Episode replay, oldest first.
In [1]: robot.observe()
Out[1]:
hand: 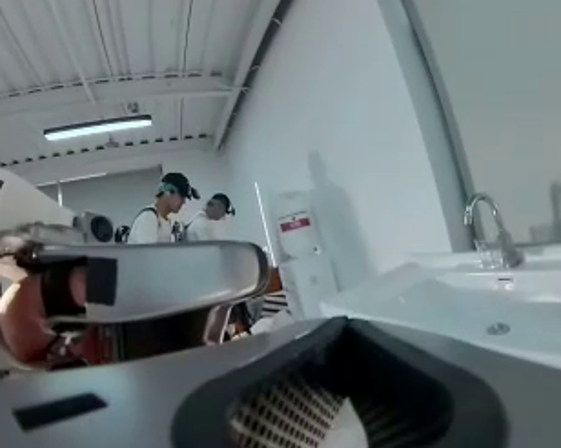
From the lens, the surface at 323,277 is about 1.81 m away.
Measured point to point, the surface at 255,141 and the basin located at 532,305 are 2.86 m apart.
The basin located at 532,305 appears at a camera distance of 0.52 m.
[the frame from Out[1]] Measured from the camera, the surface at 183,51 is 2.35 m away.
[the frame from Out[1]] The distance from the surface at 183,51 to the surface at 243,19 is 0.68 m.
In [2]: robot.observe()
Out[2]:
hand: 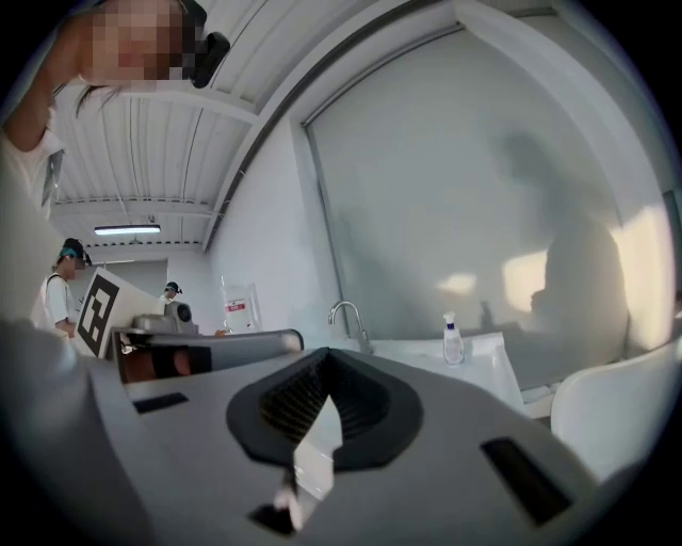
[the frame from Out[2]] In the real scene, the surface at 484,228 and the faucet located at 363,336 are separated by 0.65 m, point to point.
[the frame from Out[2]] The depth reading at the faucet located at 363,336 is 0.59 m.
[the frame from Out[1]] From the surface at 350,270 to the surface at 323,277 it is 0.20 m.
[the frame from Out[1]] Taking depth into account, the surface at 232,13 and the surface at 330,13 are 1.08 m apart.
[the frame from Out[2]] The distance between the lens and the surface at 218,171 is 1.64 m.
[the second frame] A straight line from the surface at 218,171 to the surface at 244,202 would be 0.72 m long.
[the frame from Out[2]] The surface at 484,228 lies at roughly 0.50 m from the camera.
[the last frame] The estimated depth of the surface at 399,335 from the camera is 0.75 m.
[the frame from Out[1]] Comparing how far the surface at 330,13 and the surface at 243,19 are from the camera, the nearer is the surface at 330,13.
